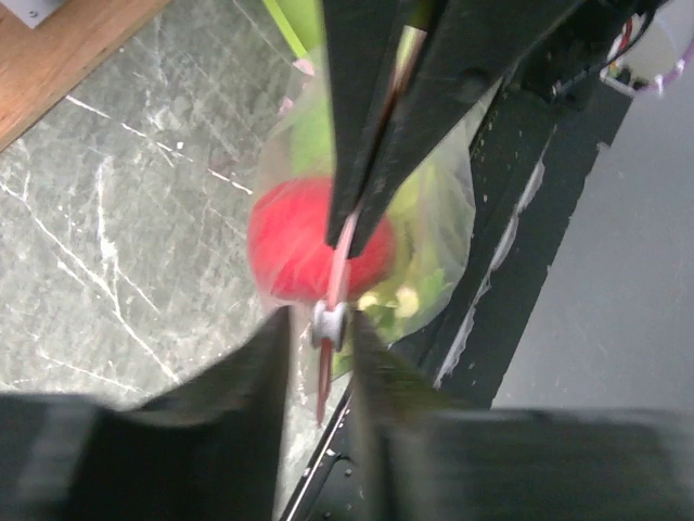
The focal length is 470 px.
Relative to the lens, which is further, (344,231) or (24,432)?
(344,231)

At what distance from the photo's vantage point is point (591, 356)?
446 mm

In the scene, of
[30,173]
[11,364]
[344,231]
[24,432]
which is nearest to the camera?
[24,432]

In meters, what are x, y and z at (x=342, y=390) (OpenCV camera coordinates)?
(-0.004, 0.119, 0.429)

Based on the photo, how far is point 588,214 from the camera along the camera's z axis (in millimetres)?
470

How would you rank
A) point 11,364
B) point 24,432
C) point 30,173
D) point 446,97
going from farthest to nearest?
1. point 30,173
2. point 11,364
3. point 446,97
4. point 24,432

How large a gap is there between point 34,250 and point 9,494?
1.605ft

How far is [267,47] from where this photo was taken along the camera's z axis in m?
0.486

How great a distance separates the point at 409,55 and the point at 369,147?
0.088 ft

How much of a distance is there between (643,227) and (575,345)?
0.468ft

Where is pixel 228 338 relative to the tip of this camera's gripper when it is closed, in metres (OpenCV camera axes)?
(-0.102, 0.053, 0.283)

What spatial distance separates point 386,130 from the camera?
4.84 inches

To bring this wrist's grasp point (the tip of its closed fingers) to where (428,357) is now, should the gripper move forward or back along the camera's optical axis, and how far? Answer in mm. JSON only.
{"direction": "forward", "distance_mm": 287}

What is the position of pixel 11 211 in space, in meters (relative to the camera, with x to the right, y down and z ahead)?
(-0.321, -0.047, 0.440)

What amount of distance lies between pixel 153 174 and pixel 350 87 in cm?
39.3

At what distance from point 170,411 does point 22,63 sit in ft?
1.735

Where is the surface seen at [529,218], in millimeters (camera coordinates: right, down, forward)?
(181, -41, 465)

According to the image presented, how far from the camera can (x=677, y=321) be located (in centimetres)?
45.7

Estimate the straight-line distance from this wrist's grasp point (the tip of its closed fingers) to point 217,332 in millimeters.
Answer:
308

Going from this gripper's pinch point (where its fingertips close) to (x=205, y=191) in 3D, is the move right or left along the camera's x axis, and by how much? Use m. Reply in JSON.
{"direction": "left", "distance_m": 0.130}

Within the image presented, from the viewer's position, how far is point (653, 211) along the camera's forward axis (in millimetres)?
475

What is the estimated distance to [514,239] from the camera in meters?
0.461

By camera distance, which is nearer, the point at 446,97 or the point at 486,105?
the point at 446,97

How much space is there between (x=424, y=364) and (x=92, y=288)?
0.317m

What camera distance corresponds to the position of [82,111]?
1.514ft

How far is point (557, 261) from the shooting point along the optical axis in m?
0.460

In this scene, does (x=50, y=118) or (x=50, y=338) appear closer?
(x=50, y=338)
